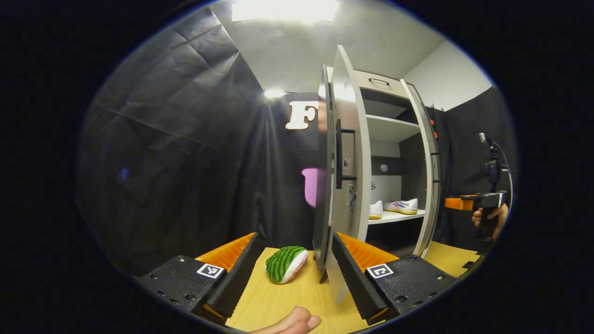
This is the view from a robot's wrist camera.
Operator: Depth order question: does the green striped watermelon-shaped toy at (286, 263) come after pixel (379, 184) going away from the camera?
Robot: no
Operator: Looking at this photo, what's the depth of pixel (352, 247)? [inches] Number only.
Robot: 4.3
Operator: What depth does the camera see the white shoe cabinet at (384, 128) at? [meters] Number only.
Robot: 0.602
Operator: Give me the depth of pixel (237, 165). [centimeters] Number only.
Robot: 86.4
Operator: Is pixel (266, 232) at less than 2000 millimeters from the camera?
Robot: yes
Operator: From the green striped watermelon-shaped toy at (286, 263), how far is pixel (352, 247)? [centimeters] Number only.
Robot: 46.7
